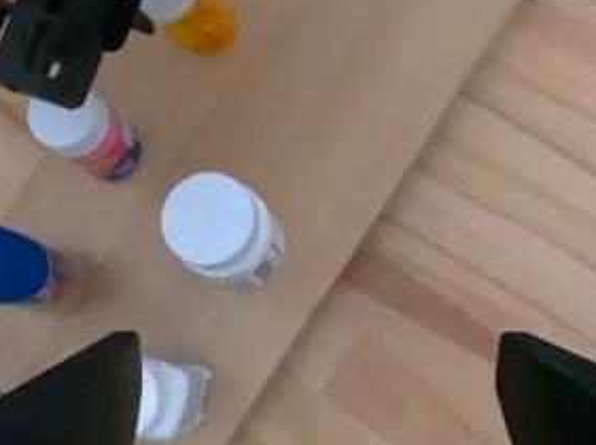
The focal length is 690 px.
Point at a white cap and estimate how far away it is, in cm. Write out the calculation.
Location: (208, 206)
Edges: (162, 219), (255, 219)
Span in pixels = 255 - 162 = 93 px
Physical span ≈ 4.3 cm
Depth = focal length * physical span / span in pixels = 690 * 4.3 / 93 = 31.9 cm
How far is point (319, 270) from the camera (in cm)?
39.7
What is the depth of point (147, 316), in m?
0.41
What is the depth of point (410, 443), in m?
0.42
